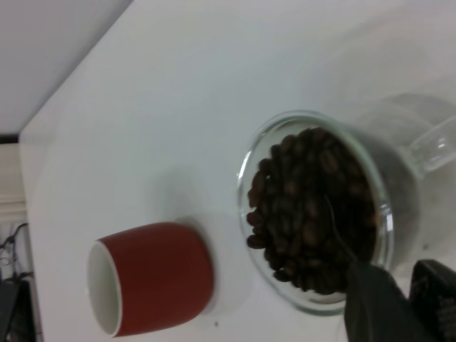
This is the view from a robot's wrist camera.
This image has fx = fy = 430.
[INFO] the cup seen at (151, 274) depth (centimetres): 34
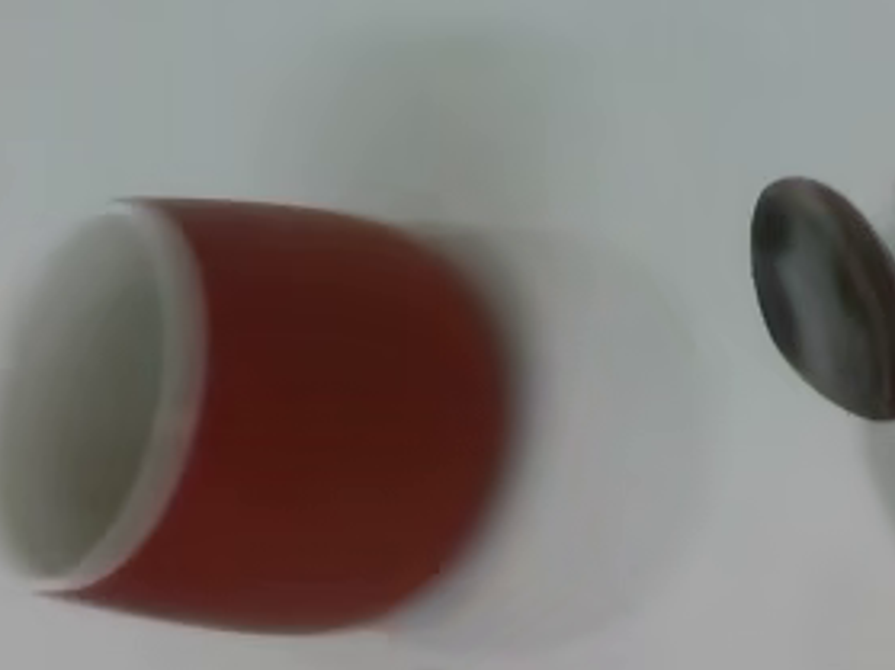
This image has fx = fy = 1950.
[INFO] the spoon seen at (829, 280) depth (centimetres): 21
